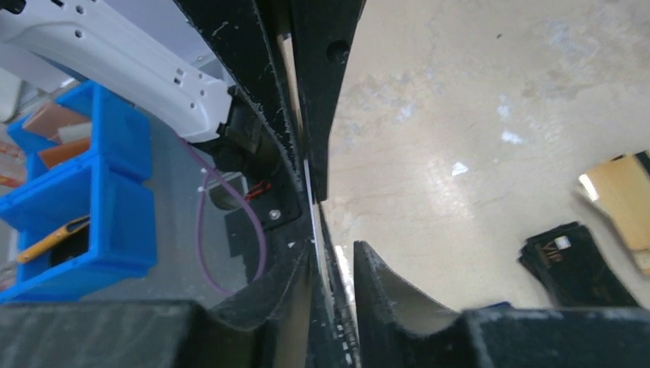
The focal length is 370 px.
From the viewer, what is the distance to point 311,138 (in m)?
0.150

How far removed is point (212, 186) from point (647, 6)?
0.614 meters

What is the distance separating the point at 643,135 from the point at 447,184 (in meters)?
0.209

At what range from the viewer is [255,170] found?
504 mm

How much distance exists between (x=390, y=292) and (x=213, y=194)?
20.18 inches

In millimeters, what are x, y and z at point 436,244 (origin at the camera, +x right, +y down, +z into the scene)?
(130, 69, 427)

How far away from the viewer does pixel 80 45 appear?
29.4 centimetres

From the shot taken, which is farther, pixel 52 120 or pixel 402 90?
pixel 52 120

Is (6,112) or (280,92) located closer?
(280,92)

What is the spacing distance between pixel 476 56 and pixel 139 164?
536mm

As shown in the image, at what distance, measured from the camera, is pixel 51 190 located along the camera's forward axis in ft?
1.825

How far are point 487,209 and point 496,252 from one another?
0.049 m

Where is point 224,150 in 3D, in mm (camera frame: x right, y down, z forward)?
(-116, -39, 432)

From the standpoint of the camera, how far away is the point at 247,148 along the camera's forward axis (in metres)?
0.438

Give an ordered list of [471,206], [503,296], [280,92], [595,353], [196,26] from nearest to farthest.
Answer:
[595,353] → [196,26] → [280,92] → [503,296] → [471,206]

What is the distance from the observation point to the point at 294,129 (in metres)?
0.149

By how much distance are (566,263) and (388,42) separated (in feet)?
1.244

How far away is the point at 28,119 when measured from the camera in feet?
2.031

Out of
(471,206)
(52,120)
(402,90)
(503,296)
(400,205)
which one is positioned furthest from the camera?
(52,120)

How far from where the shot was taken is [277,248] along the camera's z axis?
0.499 meters

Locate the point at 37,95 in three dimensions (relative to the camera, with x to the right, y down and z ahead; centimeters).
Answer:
(-74.2, -22.8, 97.6)

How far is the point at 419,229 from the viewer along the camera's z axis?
0.440 m

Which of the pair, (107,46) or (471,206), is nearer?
(107,46)
